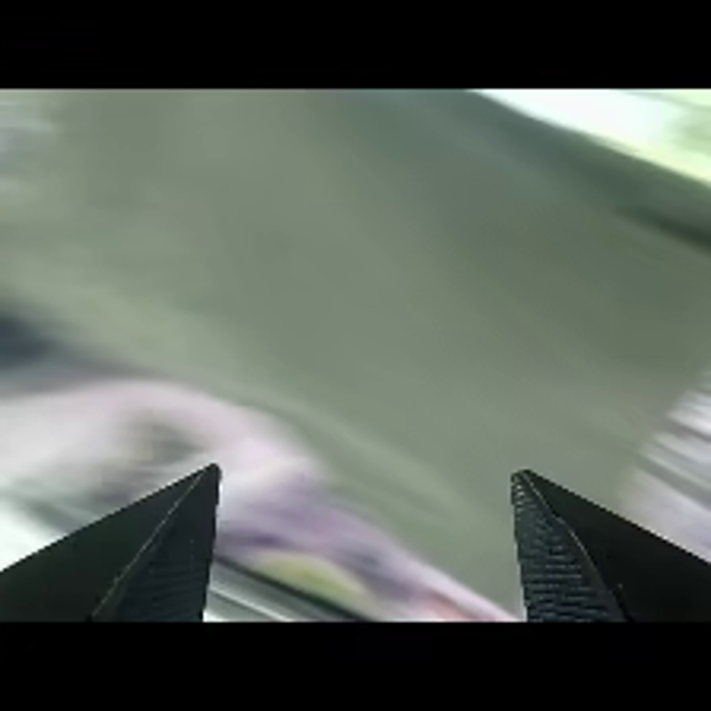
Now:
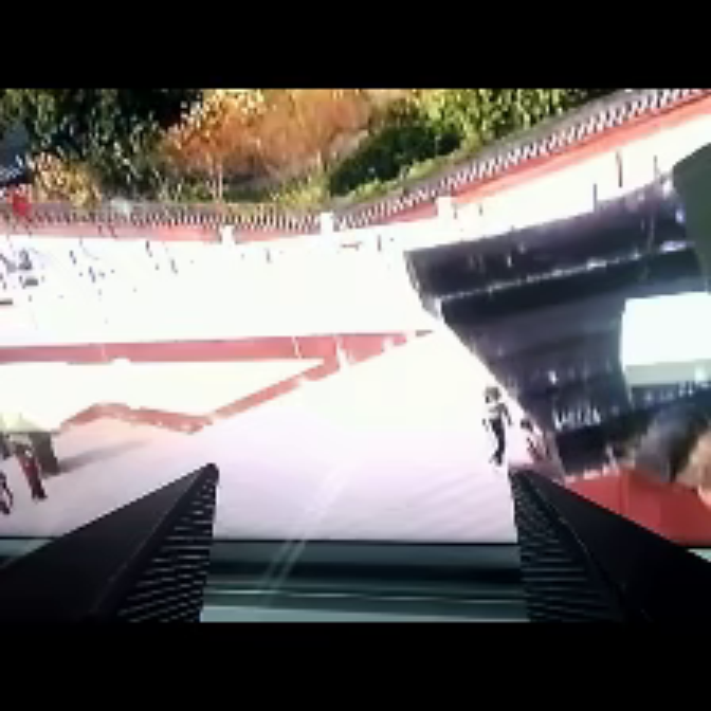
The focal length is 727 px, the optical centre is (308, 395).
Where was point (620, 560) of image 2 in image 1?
on the gripper
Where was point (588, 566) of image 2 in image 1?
on the gripper
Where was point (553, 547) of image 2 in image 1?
on the gripper
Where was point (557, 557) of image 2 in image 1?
on the gripper
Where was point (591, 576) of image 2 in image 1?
on the gripper
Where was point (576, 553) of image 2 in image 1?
on the gripper
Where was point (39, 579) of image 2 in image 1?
on the gripper
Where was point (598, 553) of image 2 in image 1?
on the gripper
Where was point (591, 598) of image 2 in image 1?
on the gripper
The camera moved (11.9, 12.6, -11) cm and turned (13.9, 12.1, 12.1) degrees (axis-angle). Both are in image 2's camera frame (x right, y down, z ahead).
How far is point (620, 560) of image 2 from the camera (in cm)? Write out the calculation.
In image 1: it moves with the camera, so can't triangulate
Estimated depth ≈ 12.6 cm
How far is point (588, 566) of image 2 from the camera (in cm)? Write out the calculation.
In image 1: it moves with the camera, so can't triangulate
Estimated depth ≈ 13.8 cm
